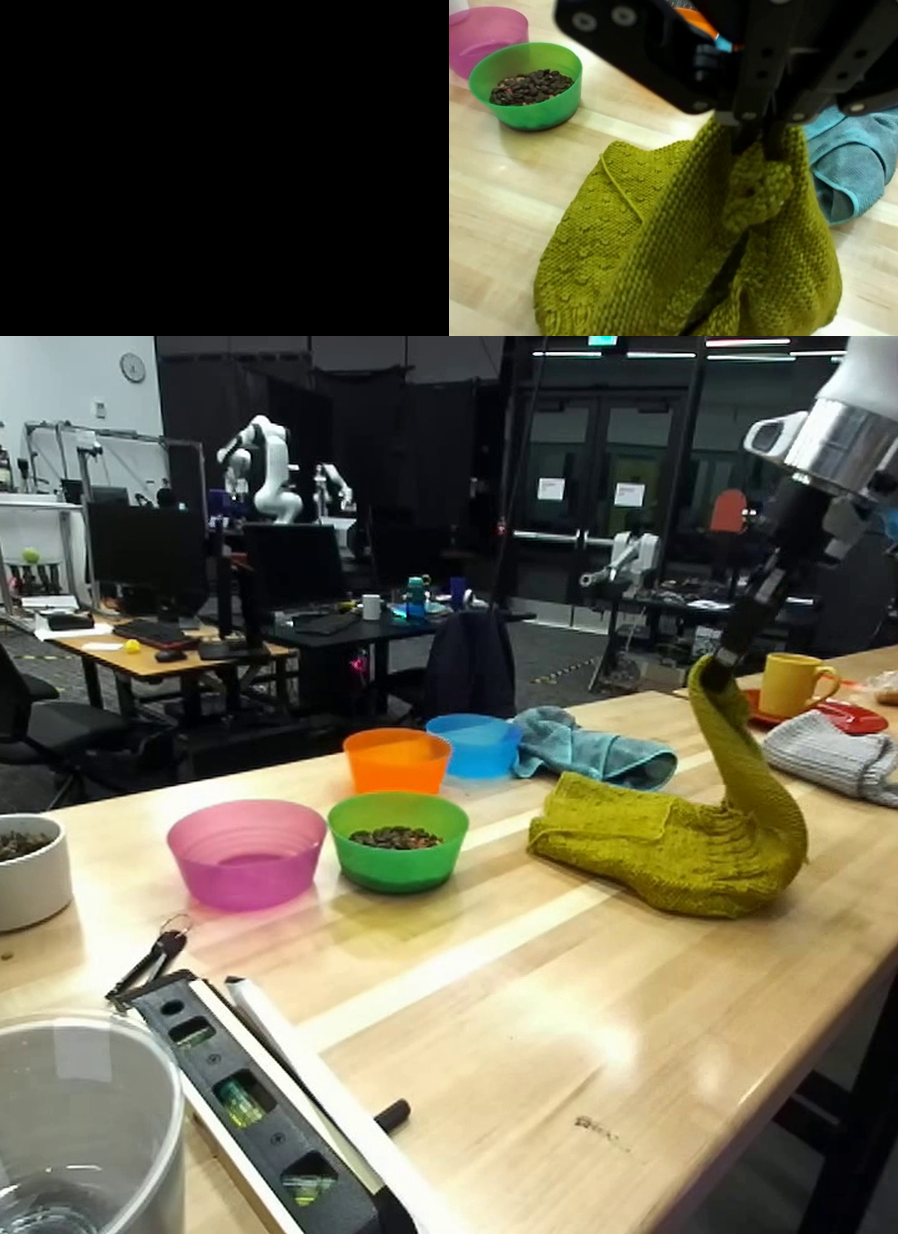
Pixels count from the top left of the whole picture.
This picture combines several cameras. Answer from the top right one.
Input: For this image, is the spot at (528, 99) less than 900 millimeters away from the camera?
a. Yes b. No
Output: a
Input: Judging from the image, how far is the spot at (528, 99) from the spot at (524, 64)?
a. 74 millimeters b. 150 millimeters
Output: a
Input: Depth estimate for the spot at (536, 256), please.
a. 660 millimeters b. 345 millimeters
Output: b
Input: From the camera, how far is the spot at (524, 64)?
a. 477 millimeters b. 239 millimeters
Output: a
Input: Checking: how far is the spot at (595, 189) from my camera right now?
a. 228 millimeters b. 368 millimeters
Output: b
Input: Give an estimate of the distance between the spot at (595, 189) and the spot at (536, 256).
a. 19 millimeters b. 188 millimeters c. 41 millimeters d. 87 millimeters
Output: d
